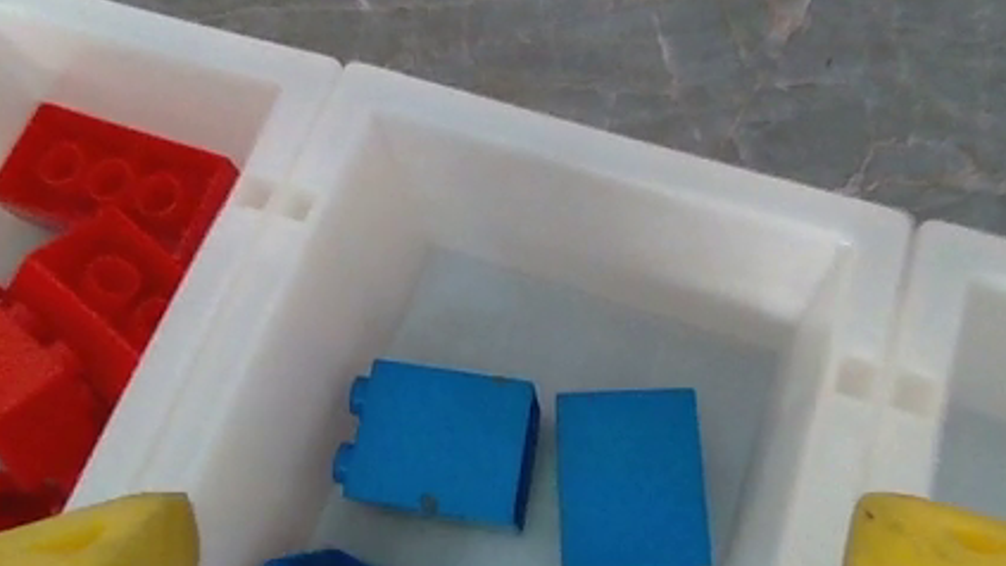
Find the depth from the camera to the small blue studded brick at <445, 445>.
I'd say 21 centimeters.
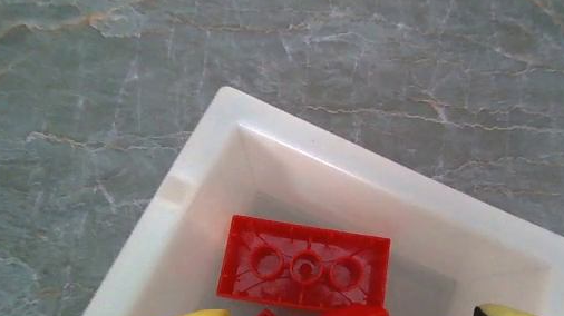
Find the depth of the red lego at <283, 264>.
I'd say 17 centimeters.
